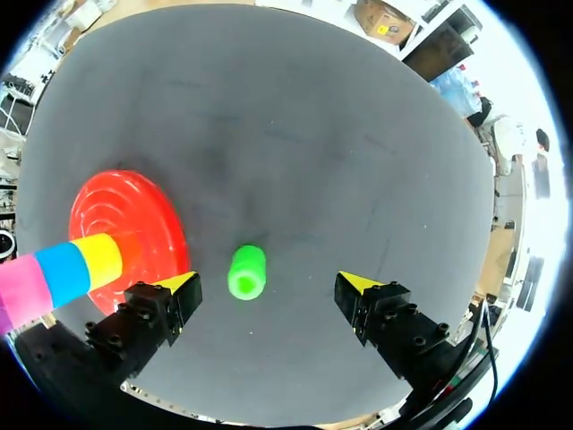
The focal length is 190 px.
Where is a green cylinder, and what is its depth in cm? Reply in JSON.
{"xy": [247, 272], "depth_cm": 11.1}
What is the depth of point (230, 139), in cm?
16.0
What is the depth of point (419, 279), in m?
0.187
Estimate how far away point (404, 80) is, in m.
0.179
